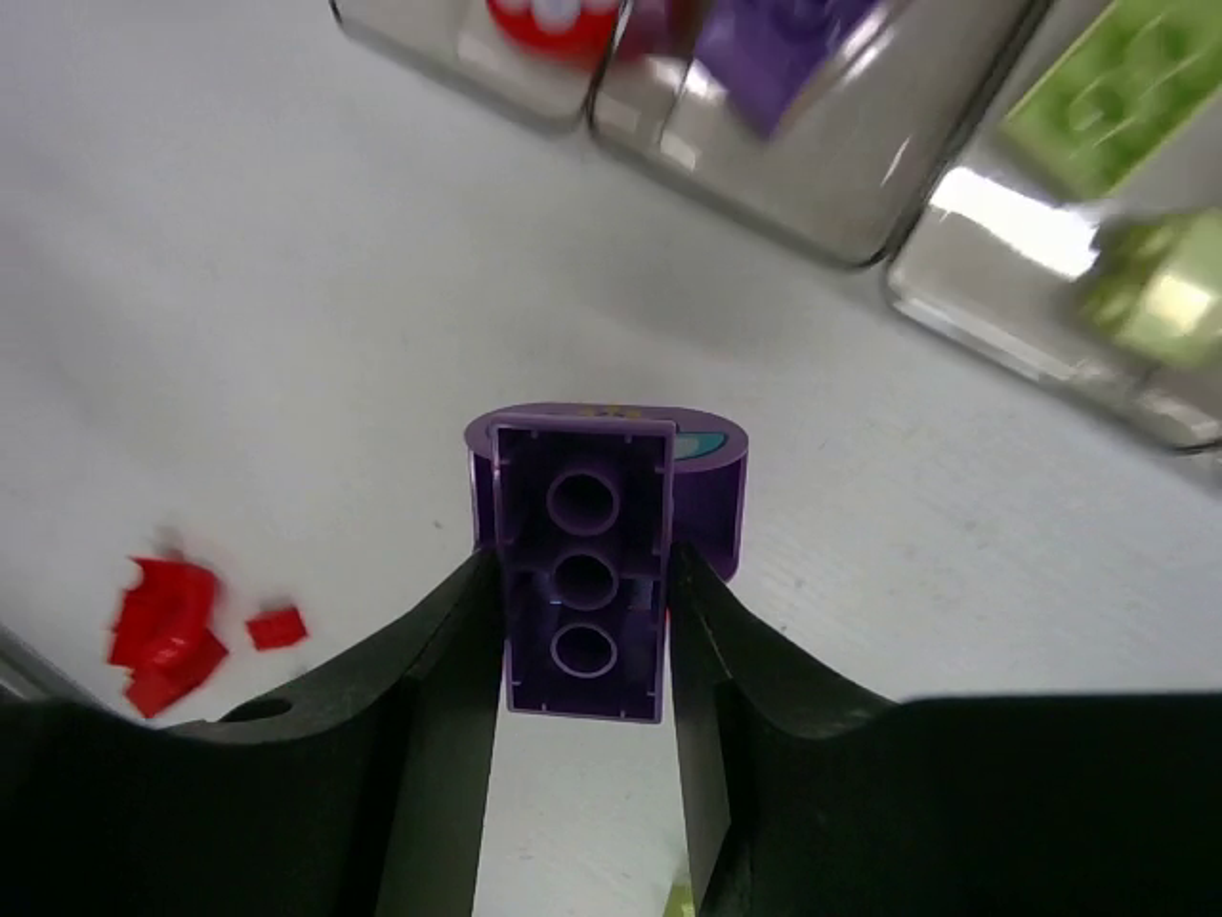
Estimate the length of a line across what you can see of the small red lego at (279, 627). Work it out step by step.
Actual size ≈ 2.6 cm
Edges: (250, 637), (303, 620)
Size in the image = √((303 - 250)² + (637 - 620)²) = 56 px
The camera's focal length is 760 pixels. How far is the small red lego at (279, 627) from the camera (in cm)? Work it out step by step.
Depth = focal length × actual size / size in the image = 760 × 2.6 / 56 = 35.3 cm
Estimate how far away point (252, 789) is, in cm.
4.8
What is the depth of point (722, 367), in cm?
24.6
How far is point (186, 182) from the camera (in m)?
0.29
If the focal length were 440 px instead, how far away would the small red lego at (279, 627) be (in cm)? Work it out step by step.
Depth = focal length × actual size / size in the image = 440 × 2.6 / 56 = 20.4 cm
